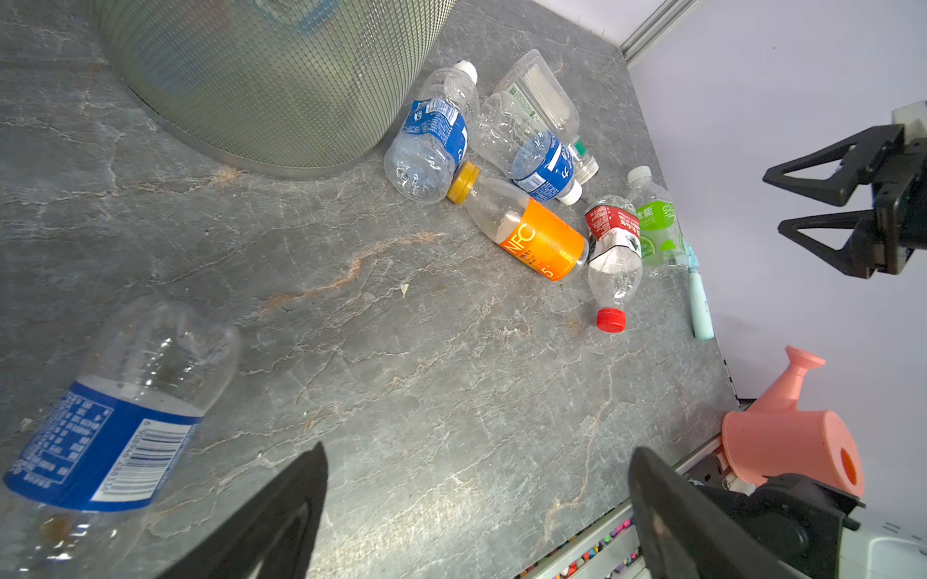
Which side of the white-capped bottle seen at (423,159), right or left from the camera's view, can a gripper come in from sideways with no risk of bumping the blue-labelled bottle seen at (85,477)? right
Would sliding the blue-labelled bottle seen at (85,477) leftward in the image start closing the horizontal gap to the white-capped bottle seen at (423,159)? no
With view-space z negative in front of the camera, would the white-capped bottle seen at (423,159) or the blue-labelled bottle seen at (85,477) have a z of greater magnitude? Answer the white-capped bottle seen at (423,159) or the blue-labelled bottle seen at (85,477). the white-capped bottle
